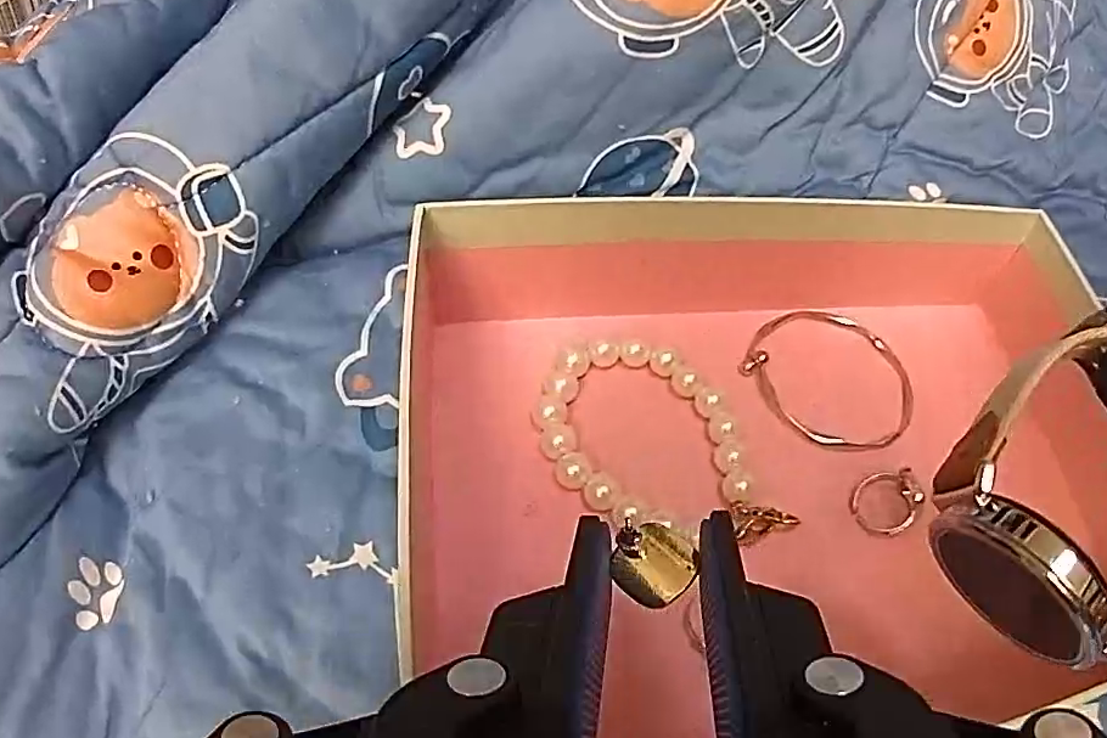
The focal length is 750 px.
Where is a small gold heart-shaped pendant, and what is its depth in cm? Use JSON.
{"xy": [658, 562], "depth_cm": 11.9}
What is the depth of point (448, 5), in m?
0.21
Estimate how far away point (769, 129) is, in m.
0.28
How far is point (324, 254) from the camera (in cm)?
22.8
